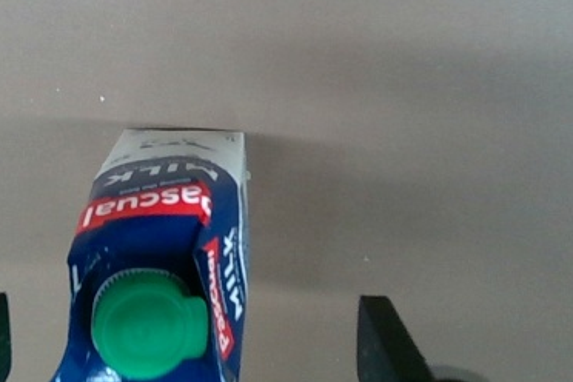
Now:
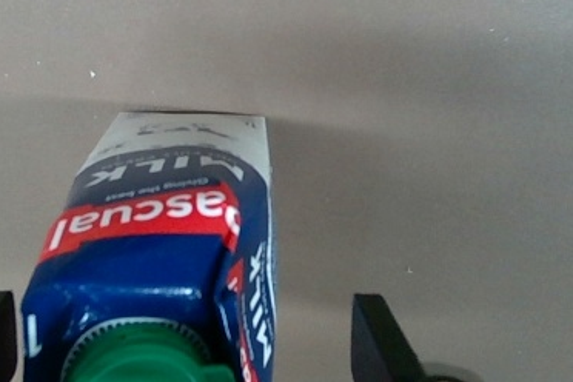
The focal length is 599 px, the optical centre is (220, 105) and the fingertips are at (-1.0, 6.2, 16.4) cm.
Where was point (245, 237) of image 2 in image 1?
[219, 221]
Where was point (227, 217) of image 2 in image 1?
[202, 204]
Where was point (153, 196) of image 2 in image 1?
[152, 190]
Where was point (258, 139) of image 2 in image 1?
[235, 150]
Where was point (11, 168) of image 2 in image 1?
[35, 177]
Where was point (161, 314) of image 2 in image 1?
[158, 266]
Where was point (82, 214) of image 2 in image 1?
[104, 203]
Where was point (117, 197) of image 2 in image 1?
[127, 192]
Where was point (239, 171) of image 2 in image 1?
[214, 174]
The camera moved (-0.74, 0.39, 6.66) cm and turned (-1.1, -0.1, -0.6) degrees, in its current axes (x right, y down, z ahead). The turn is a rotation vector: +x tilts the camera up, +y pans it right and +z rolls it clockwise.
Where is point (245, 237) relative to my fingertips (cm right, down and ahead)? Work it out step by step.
In image 1: (219, 221)
Lens distortion: small
Without the rotation = (219, 221) rotated by (1.1, 0.1, 0.6) degrees = (219, 209)
Shift in y = 209 − 237 = -28 px
Pixels from centre = 209 − 105 = 104 px
Depth = (focal length × move down − pixels from centre × move ahead) / shift = (599 × 0.39 − 104 × 6.66) / (-28) = (233.61 − 692.64) / (-28) = -459.03 / (-28) = 16.4 cm
Right of the camera = (x − centre x) × depth / focal length = (245 − 220) × 16.4 / 599 = 0.7 cm
Down from the camera = (y − centre y) × depth / focal length = (237 − 105) × 16.4 / 599 = 3.6 cm
From the fingertips = (right, down, depth) − fingertips = (0.7, 3.6, 16.4) − (-1.0, 6.2, 16.4) = (1.7, -2.6, 0.0) cm
Between the fingers? no
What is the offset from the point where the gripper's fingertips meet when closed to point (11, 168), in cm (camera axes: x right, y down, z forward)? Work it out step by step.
In image 1: (35, 177)
Lens distortion: small
Without the rotation = (35, 177) rotated by (1.1, 0.1, 0.6) degrees = (36, 163)
Shift in x = 36 − 11 = 25 px
Pixels from centre = 36 − 220 = -184 px
Depth = (focal length × move right − pixels from centre × move ahead) / shift = (599 × (-0.74) − (-184) × 6.66) / 25 = (-443.26 − (-1225.44)) / 25 = 782.18 / 25 = 31.3 cm
Right of the camera = (x − centre x) × depth / focal length = (11 − 220) × 31.3 / 599 = -10.9 cm
Down from the camera = (y − centre y) × depth / focal length = (168 − 105) × 31.3 / 599 = 3.3 cm
From the fingertips = (right, down, depth) − fingertips = (-10.9, 3.3, 31.3) − (-1.0, 6.2, 16.4) = (-9.9, -2.9, 14.9) cm
Between the fingers? no
